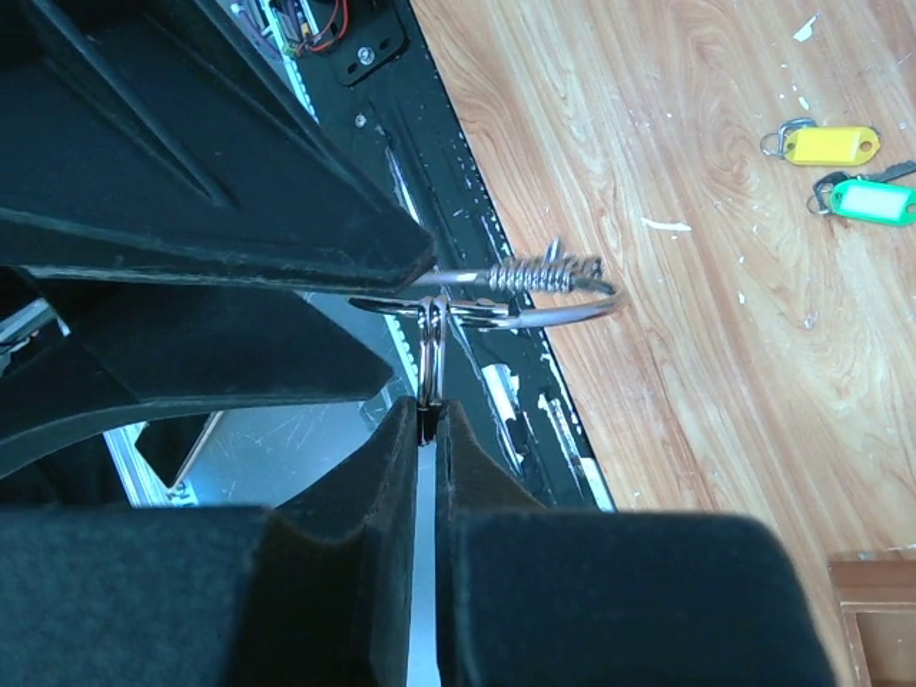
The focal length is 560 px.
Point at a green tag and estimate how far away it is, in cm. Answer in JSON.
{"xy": [873, 201], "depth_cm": 33.0}
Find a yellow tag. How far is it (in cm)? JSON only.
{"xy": [825, 146], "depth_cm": 33.8}
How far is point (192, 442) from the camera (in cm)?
62.1
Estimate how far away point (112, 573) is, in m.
0.031
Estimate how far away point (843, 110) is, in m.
0.336
